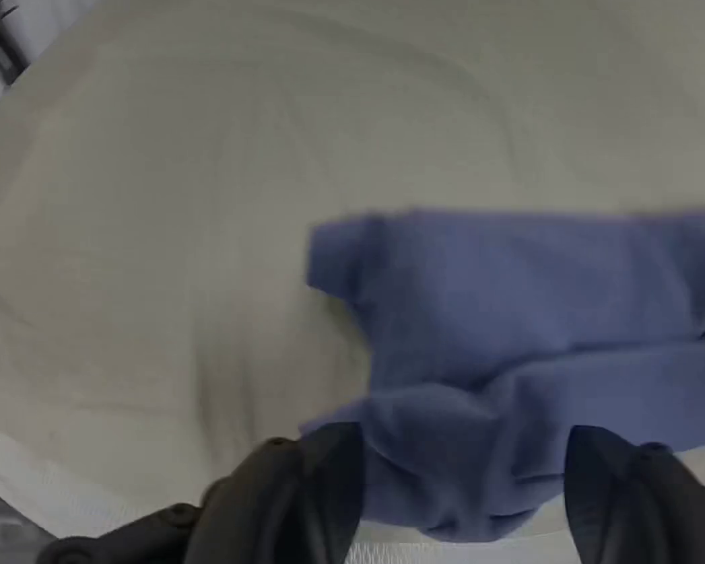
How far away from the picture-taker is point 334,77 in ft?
0.828

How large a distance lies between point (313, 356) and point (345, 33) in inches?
10.46

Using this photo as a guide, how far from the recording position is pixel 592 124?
0.712 ft

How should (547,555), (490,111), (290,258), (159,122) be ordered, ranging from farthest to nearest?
(159,122), (490,111), (290,258), (547,555)

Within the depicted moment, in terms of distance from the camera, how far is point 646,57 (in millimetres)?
266

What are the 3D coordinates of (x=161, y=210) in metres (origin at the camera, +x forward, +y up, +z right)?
(0.216, 0.040, -0.117)

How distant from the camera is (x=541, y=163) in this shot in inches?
7.97

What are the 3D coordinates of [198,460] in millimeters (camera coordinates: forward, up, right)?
(154, -76, -72)

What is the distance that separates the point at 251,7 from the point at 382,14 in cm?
14.4

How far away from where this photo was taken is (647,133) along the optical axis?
0.695 ft

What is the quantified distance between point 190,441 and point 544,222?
20.0 centimetres

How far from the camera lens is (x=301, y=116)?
0.774 feet

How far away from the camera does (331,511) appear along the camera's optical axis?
88mm

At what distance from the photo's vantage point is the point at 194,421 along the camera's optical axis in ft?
0.529

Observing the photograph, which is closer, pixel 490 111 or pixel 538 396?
pixel 538 396

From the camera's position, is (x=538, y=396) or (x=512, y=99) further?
(x=512, y=99)

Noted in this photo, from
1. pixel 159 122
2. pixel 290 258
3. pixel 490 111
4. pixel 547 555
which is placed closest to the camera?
pixel 547 555

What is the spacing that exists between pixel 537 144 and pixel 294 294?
17.1cm

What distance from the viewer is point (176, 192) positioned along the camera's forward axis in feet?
0.721

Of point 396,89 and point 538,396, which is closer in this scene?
point 538,396

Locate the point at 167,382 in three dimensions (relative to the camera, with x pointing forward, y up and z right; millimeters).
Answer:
(170, -46, -91)

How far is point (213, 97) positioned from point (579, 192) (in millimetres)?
263

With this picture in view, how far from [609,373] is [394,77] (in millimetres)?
234
